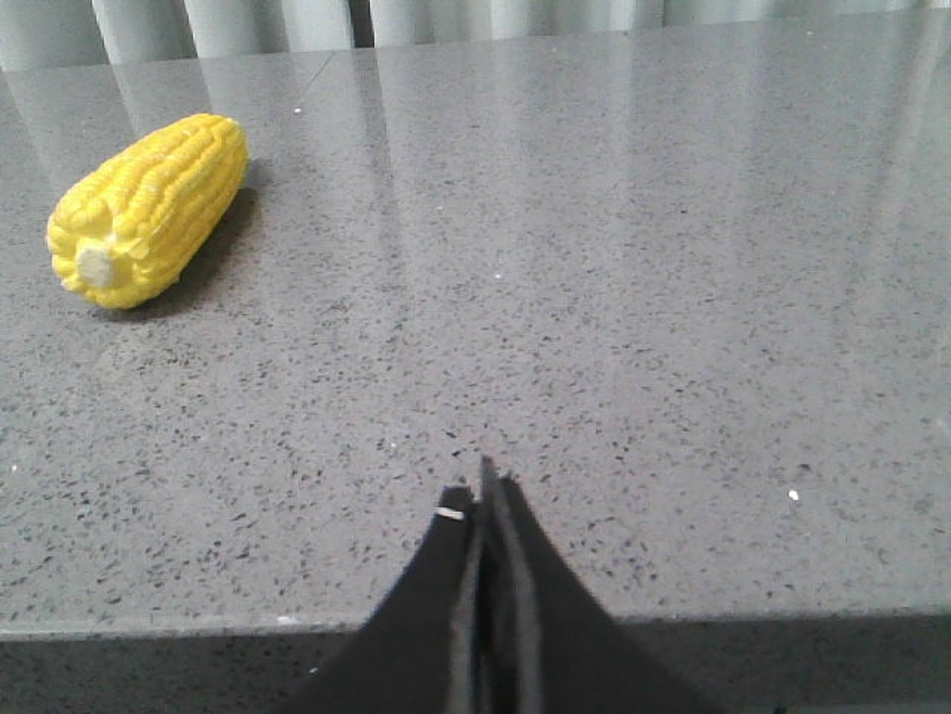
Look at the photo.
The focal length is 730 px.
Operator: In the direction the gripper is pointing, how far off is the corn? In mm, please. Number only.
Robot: 172
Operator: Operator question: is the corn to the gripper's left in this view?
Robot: Yep
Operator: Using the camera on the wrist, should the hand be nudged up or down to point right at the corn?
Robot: up
